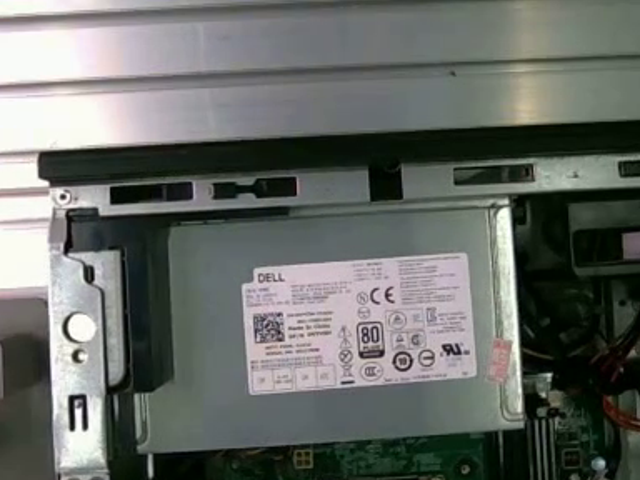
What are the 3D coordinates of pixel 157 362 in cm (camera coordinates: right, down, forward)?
(-5.3, 4.0, 21.4)

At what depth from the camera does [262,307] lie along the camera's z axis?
0.726 ft

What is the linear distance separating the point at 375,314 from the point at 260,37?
225 mm

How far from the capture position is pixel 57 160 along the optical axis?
0.207m

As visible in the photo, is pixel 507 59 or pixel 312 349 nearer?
pixel 312 349

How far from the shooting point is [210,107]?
0.384m

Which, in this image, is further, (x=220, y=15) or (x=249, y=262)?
(x=220, y=15)

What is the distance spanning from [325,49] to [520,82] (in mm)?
117

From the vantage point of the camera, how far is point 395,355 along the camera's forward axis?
223 mm

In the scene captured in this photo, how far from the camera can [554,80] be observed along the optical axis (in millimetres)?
392

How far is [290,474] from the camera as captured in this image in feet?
1.162

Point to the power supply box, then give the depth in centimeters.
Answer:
(327, 337), 22.2 centimeters

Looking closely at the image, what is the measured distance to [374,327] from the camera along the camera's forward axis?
8.77 inches

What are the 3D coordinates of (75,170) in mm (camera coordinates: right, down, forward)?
(-78, -22, 208)

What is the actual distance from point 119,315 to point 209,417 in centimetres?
4.6

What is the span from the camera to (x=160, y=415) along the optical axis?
0.219 metres

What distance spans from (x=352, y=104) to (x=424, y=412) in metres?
0.215
